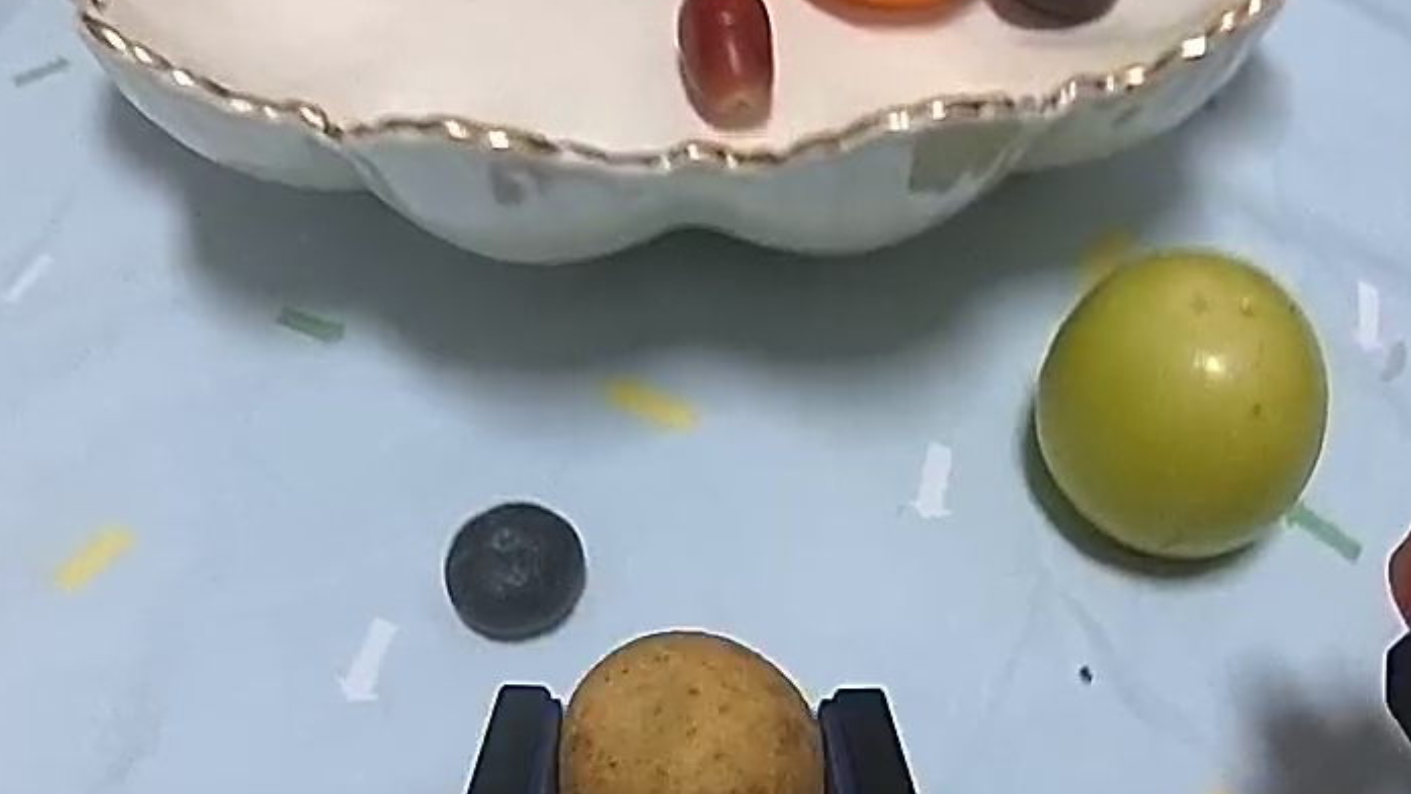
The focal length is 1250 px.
Operator: how far is the blueberry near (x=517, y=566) from the camera along each axis (x right, y forward, z up)? give three numbers in cm.
Robot: (-2.6, 18.7, -2.3)
